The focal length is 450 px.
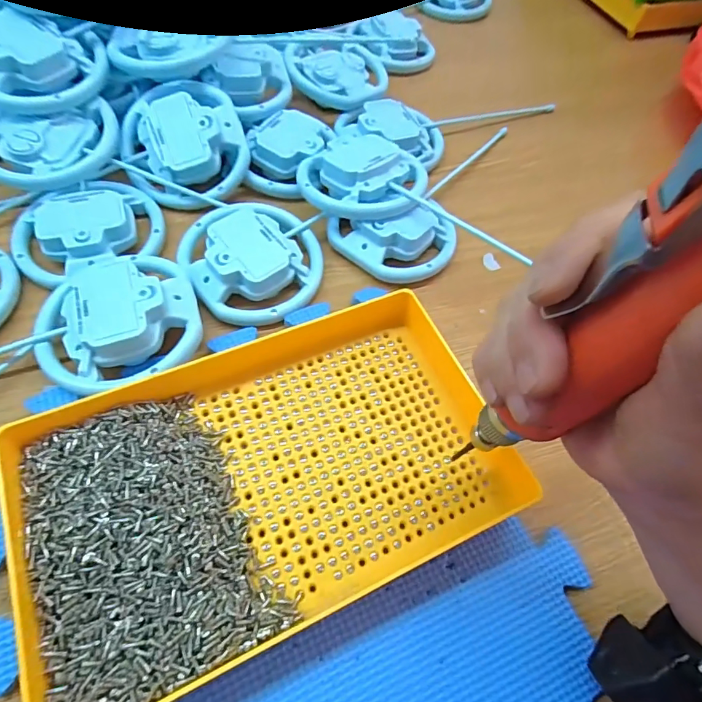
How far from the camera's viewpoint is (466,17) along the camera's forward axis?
61.3 cm

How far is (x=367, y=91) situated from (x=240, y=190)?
0.181 m

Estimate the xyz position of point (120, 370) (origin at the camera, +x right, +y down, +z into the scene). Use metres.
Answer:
(-0.146, 0.012, 0.287)

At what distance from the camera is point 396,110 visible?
1.425 ft

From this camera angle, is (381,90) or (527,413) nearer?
(527,413)

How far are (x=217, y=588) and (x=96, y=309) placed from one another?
17.9 centimetres

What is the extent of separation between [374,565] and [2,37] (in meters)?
0.463

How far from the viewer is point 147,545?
21.2 centimetres

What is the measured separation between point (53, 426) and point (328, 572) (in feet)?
0.546

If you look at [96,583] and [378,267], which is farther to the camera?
[378,267]

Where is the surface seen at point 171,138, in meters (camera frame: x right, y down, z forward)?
(-0.143, -0.170, 0.361)

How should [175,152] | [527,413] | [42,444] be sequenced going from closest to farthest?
[527,413]
[42,444]
[175,152]

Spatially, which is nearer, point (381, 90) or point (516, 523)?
point (516, 523)

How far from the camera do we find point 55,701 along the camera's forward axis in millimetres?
184

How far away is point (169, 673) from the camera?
19.1cm

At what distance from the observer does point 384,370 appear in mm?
295

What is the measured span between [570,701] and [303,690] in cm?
13.1

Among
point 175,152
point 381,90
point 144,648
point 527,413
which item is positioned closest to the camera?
point 527,413

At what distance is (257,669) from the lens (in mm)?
217

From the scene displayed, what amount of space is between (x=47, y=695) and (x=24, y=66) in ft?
1.344

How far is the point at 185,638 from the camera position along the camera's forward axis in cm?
19.6

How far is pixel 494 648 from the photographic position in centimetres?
23.1

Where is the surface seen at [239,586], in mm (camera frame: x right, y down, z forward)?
(-53, 113, 217)
